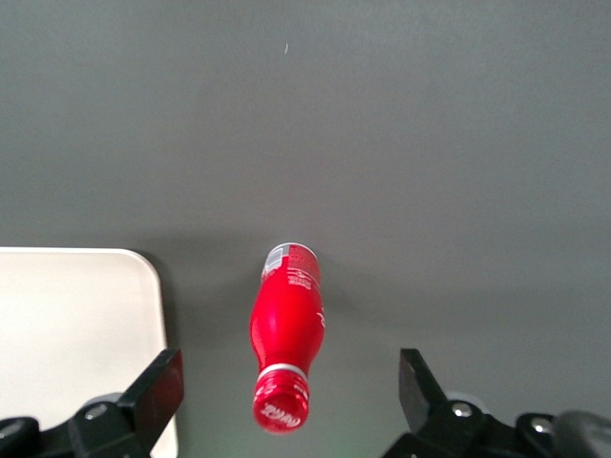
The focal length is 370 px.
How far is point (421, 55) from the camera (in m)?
0.305
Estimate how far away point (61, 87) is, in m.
0.301
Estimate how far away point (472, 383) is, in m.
0.395
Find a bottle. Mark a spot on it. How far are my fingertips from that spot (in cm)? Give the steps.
Where the fingertips would meet: pixel (286, 355), depth ≈ 15.5 cm
Bottle: pixel (287, 320), depth ≈ 22.7 cm
Ahead = object depth - fingertip depth = 22.7 - 15.5 = 7.2 cm
Right of the fingertips ≈ -0.4 cm
Down from the fingertips ≈ 0.3 cm
Distance = √(ahead² + right² + down²) = √(7.2² + (-0.4)² + 0.3²) = 7.2 cm
